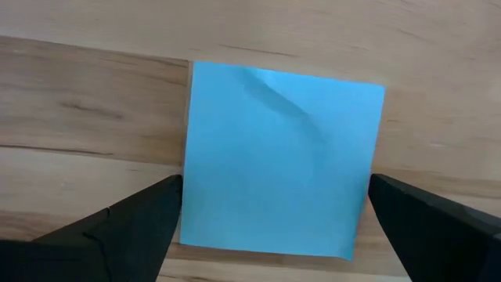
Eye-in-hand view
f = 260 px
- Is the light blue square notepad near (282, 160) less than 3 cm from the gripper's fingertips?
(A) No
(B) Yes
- B
